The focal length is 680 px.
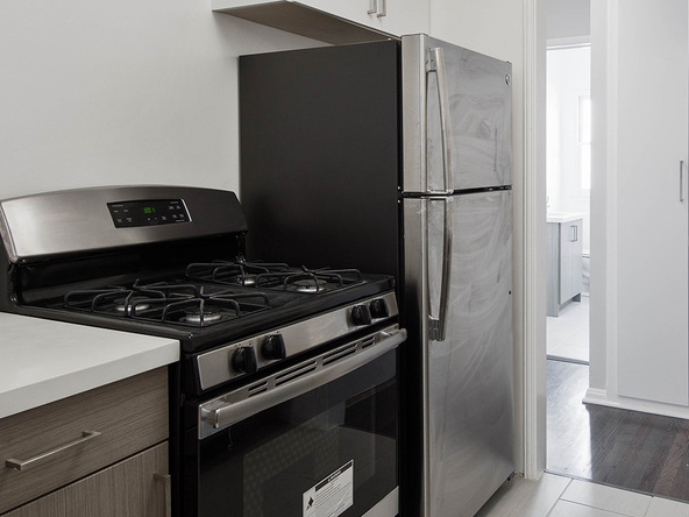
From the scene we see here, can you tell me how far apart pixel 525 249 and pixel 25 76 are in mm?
1775

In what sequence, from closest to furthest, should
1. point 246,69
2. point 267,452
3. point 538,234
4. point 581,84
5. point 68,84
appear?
point 267,452 → point 68,84 → point 246,69 → point 538,234 → point 581,84

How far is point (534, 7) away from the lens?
2.54m

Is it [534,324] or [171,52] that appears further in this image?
[534,324]

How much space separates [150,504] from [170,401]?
0.18m

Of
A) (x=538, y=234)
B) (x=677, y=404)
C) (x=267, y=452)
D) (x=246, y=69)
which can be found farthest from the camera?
(x=677, y=404)

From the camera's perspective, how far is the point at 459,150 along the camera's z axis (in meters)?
2.09

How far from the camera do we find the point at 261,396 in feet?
4.65

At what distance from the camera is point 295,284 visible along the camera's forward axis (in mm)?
1778

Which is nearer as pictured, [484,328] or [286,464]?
[286,464]

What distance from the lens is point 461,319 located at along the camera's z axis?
7.09 feet

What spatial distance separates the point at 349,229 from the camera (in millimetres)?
2065

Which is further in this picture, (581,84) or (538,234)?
(581,84)

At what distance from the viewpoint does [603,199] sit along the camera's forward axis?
3346mm

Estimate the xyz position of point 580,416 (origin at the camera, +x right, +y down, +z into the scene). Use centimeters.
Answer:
(116, 77, 329)

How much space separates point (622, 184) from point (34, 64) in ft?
8.61

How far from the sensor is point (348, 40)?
2.57m

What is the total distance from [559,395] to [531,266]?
127 cm

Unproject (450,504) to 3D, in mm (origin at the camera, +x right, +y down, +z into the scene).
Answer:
(338, 764, 2158)

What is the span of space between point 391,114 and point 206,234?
24.6 inches

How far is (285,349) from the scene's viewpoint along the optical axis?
58.2 inches

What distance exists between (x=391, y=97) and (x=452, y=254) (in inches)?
19.8

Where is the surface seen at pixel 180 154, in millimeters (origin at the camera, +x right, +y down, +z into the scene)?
(-478, -313, 2094)
